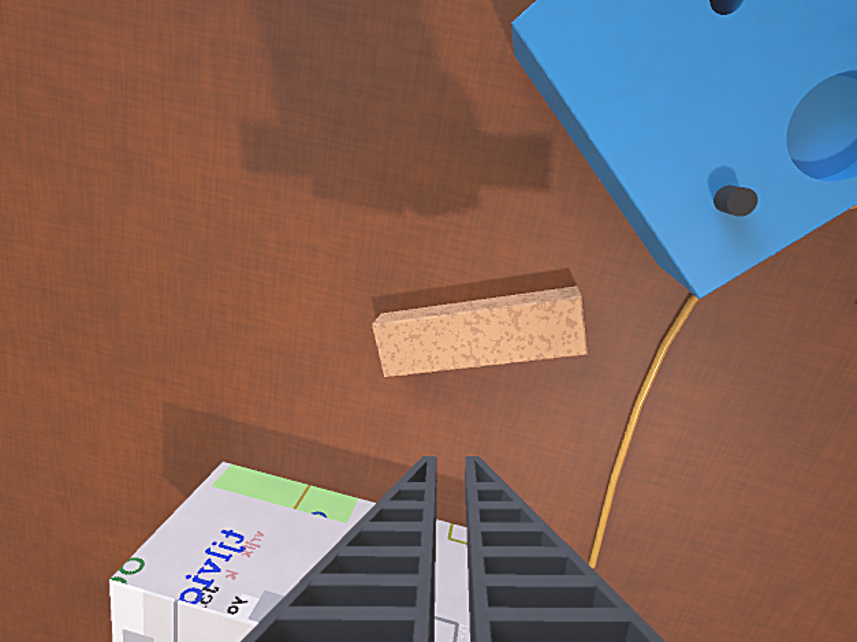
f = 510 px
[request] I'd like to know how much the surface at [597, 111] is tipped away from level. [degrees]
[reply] 0
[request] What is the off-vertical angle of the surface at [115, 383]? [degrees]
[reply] 90
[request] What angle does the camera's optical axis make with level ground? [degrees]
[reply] 69
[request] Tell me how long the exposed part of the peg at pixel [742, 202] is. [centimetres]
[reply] 1.1
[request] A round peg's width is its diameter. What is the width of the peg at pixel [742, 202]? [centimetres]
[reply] 0.8
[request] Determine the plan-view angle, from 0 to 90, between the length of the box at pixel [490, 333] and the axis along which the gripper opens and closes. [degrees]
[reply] 10
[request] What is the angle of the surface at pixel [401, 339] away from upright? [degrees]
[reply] 90
